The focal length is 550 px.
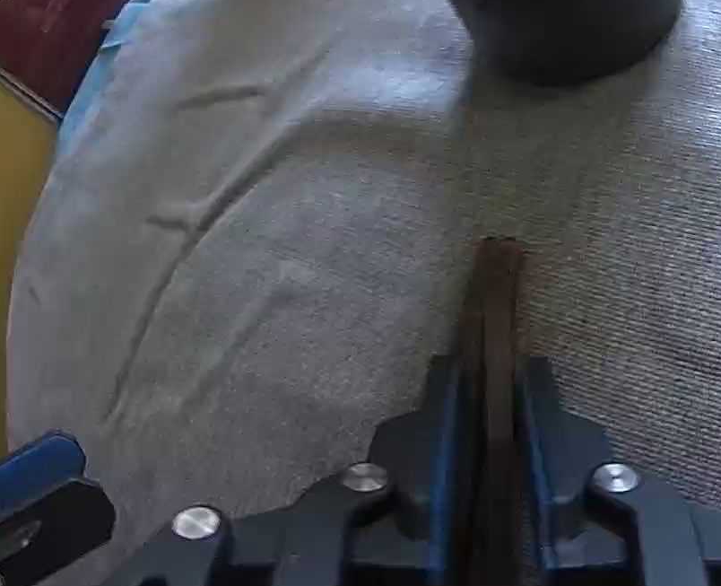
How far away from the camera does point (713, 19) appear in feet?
0.41

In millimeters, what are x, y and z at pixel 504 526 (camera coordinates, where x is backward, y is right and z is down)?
(-119, 31, 56)

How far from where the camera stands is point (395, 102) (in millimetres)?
188

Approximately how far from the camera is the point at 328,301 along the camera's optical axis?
17.4 cm

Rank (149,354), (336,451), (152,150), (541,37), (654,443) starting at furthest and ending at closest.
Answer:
(152,150)
(149,354)
(336,451)
(541,37)
(654,443)

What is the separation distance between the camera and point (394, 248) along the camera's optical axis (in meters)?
0.17

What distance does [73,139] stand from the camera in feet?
1.27

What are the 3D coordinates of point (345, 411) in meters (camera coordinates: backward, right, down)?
(-0.157, -0.005, 0.034)

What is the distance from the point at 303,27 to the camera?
24.6 cm

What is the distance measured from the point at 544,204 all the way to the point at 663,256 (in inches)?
1.42

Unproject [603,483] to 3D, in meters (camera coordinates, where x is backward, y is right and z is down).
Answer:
(-0.076, 0.036, 0.031)

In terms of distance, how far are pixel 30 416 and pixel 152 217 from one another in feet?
0.51

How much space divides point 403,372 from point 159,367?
0.390 feet

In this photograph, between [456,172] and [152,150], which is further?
[152,150]

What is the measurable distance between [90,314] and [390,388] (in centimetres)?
19.8

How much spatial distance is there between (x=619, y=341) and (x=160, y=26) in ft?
1.30

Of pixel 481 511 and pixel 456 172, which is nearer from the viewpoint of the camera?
pixel 481 511

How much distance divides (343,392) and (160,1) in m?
0.38

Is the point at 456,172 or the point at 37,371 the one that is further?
the point at 37,371

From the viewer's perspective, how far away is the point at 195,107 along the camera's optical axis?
0.28 metres

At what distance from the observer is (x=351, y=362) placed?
0.16 m

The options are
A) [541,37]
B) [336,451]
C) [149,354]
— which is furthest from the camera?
[149,354]

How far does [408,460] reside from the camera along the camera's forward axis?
0.292 ft
